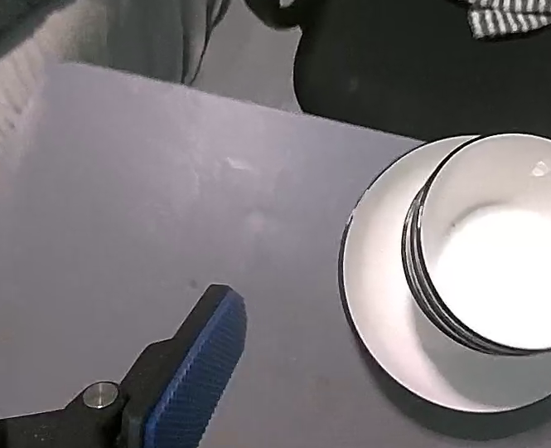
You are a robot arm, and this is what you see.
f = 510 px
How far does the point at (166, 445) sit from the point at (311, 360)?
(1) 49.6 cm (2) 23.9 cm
2
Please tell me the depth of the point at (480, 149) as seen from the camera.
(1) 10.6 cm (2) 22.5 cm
2
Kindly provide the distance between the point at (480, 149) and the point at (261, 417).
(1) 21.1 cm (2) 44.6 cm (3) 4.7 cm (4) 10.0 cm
1
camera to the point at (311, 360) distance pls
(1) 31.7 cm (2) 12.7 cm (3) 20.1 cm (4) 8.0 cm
1
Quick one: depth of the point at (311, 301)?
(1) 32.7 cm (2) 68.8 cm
1
